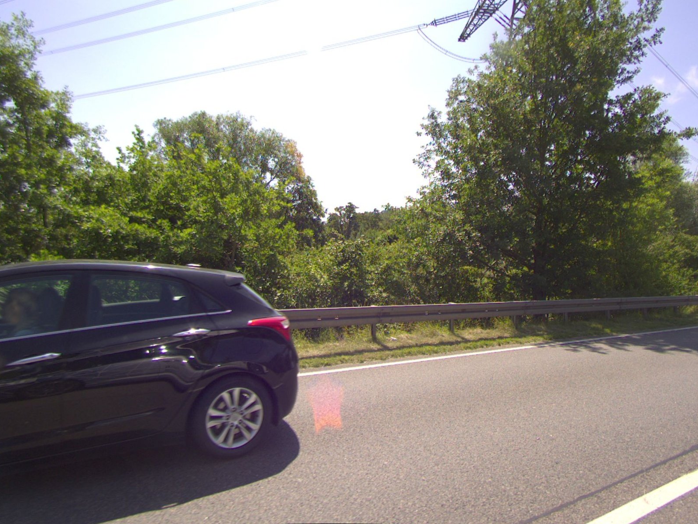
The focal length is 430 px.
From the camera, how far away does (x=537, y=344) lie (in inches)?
325

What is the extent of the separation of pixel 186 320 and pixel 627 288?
634 inches

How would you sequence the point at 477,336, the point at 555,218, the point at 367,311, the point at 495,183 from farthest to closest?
the point at 555,218 → the point at 495,183 → the point at 477,336 → the point at 367,311

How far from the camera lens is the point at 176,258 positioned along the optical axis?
428 inches

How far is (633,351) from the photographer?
7757 mm

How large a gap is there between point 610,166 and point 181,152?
1403 cm

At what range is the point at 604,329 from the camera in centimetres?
1042

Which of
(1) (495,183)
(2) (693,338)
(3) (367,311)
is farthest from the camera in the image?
(1) (495,183)

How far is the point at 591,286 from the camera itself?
50.6 feet

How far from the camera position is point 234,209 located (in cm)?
1049

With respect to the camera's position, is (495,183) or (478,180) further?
(478,180)

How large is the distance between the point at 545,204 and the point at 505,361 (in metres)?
9.01

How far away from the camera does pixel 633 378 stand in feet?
19.5

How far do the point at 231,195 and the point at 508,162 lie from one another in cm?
780

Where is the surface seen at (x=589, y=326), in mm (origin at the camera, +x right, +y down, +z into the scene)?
(5773, 1499, 10535)

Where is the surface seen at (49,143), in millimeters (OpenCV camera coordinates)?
(-8405, -3195, 11813)

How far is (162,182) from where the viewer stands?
37.3ft

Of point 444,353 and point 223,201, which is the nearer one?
point 444,353

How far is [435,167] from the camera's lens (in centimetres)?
1420

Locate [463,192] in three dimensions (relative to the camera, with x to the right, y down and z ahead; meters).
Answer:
(3.91, -2.29, 14.90)

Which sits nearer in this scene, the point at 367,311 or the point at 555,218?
the point at 367,311

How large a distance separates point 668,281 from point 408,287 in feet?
47.8

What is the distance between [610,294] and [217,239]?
1236 cm
